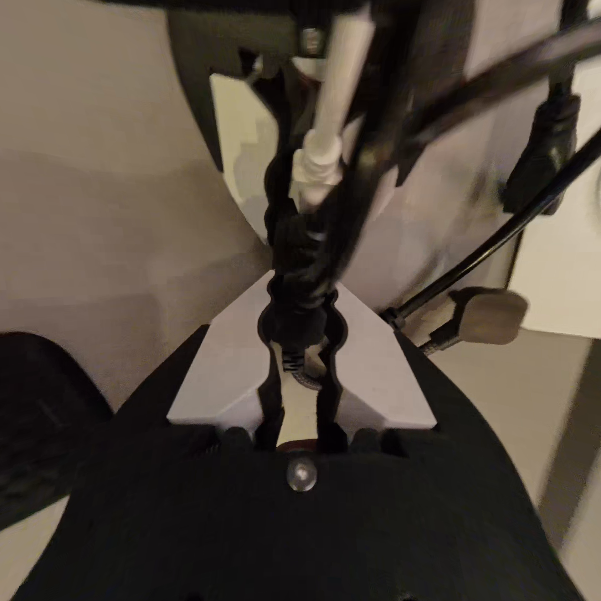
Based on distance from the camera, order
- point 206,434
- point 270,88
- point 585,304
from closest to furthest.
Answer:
point 206,434 → point 270,88 → point 585,304

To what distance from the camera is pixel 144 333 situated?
18.1 cm

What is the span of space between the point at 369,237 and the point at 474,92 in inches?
4.74

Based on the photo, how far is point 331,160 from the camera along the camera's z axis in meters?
0.09

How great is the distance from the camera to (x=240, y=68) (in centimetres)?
8.8

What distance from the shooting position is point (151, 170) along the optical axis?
0.17m

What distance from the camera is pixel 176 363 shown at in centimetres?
7.8

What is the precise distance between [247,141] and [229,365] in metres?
0.09

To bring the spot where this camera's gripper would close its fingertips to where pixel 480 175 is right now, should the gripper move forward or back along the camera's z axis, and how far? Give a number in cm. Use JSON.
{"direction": "forward", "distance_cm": 2.4}

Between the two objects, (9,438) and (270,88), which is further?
(9,438)

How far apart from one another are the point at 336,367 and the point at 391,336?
0.086 ft

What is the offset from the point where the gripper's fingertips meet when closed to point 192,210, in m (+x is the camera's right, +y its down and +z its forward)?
(-0.073, -0.046, 0.017)

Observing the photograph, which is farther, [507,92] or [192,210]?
[192,210]

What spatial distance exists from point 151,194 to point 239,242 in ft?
0.21

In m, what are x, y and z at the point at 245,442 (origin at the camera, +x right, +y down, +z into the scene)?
(-0.013, 0.032, 0.057)

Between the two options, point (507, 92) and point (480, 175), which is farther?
point (480, 175)

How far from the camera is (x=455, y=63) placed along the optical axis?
62 mm

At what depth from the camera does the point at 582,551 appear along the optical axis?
24.4cm

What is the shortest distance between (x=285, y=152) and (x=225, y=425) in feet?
0.39

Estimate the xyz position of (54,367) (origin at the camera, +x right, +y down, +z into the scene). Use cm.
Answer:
(-16.6, 4.6, 17.0)

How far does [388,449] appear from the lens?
0.06 m

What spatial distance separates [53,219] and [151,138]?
0.275 feet

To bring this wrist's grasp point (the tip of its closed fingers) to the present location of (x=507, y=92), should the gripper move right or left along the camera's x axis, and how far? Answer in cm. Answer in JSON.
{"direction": "right", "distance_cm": 4.7}

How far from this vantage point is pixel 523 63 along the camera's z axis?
0.181 ft

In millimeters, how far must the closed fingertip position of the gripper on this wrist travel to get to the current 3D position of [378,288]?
67

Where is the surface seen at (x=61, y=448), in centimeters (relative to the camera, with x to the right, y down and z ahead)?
(-16.2, 10.0, 17.1)

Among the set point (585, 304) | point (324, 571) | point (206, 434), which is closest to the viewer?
point (324, 571)
